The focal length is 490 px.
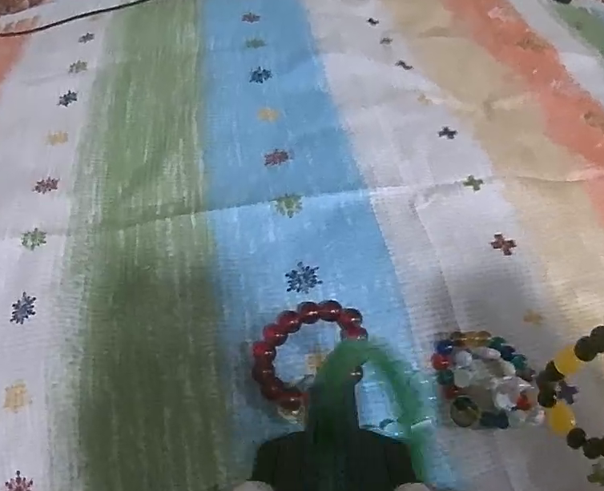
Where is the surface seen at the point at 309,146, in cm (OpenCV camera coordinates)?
(0.6, -8.0, 38.9)

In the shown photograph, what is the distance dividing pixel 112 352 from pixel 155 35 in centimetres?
37.3

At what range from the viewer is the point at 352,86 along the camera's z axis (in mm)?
441

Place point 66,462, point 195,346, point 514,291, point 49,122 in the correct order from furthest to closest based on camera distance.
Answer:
1. point 49,122
2. point 514,291
3. point 195,346
4. point 66,462

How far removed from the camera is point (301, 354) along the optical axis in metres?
0.28

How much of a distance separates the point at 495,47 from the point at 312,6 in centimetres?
22.2

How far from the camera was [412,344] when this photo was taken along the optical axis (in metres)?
0.29

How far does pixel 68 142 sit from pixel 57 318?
0.581 feet

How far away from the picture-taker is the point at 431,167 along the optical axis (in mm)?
374

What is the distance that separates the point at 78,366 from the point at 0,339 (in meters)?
0.06

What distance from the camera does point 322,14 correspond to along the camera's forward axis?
53.3 cm

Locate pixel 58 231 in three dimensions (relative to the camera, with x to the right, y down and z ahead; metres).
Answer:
(-0.177, -0.012, 0.328)

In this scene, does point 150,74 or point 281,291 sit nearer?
point 281,291

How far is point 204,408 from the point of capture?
0.26 metres

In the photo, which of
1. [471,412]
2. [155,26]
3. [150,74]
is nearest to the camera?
[471,412]

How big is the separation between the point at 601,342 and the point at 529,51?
47.9cm

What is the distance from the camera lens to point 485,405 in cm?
26.1

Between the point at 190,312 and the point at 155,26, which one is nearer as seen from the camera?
the point at 190,312

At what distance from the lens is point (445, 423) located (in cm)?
25.7

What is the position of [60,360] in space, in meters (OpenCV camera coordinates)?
(-0.147, 0.067, 0.266)

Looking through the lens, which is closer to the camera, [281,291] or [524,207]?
[281,291]

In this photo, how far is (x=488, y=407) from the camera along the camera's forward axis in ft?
0.85

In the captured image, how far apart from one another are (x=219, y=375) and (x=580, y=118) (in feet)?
1.40
